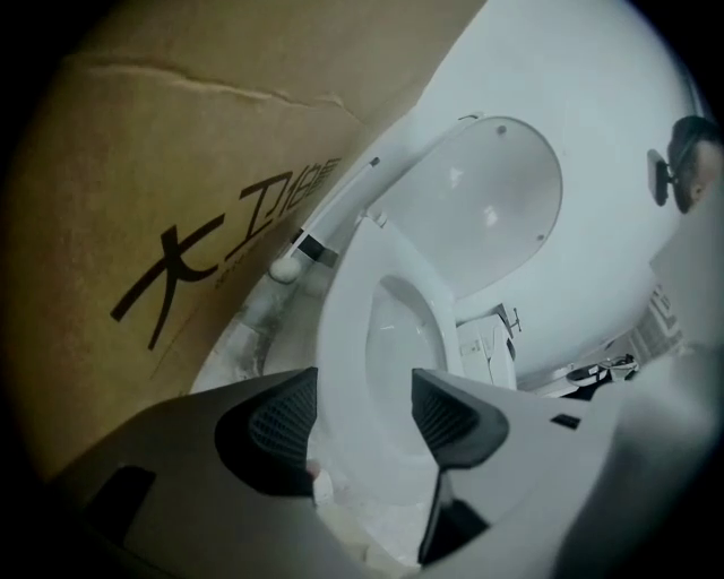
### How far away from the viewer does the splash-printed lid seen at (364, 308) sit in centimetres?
I don't see a splash-printed lid.

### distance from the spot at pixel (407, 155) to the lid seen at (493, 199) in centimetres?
about 28.7 cm

